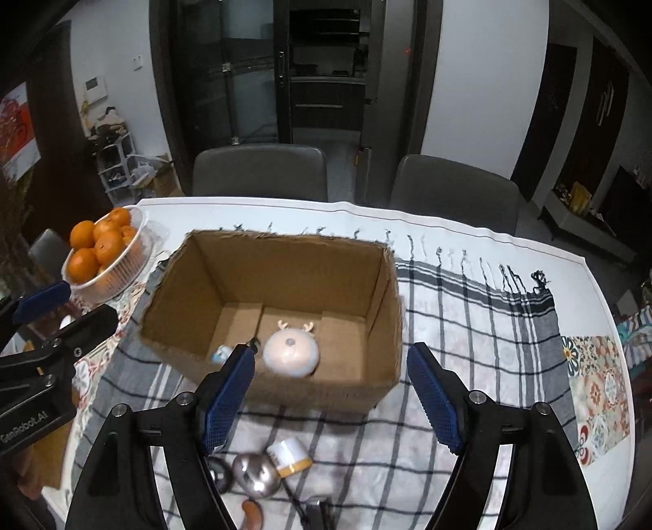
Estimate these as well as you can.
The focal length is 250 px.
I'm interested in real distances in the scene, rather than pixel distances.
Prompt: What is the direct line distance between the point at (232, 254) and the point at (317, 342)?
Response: 16.1 cm

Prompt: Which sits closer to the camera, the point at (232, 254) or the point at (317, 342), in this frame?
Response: The point at (232, 254)

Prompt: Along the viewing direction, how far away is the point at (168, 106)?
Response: 102.8 cm

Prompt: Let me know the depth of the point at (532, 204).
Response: 209.3 cm

